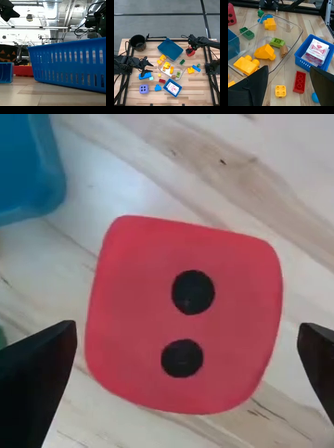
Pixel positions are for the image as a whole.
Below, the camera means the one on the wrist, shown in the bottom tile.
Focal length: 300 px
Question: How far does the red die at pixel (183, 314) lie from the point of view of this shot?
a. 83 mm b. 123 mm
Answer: b. 123 mm

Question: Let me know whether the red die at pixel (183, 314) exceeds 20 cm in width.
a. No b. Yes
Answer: a. No

